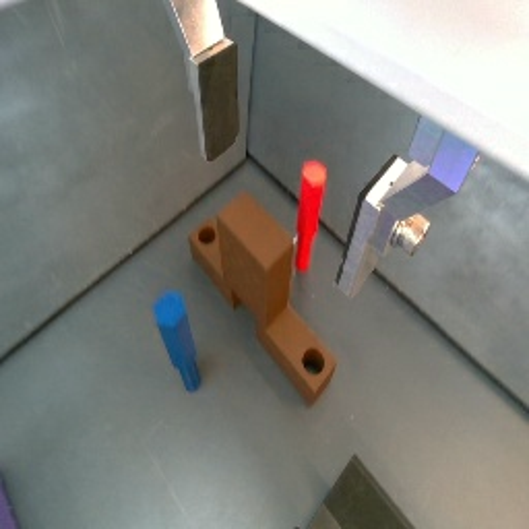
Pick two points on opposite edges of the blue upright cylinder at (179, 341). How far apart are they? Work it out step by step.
Physical span ~ 1.9 cm
Edges: (165, 345), (192, 339)
Apparent span = sqrt((192 - 165)**2 + (345 - 339)**2) = 28 px
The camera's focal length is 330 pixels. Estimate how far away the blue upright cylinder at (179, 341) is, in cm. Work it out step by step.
Depth = focal length * physical span / apparent span = 330 * 1.9 / 28 = 22.4 cm
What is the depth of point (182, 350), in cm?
24.3
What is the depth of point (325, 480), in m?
0.27
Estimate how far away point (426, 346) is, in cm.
32.3
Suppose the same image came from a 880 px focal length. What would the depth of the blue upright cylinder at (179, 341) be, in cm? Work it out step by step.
Depth = focal length * physical span / apparent span = 880 * 1.9 / 28 = 59.7 cm
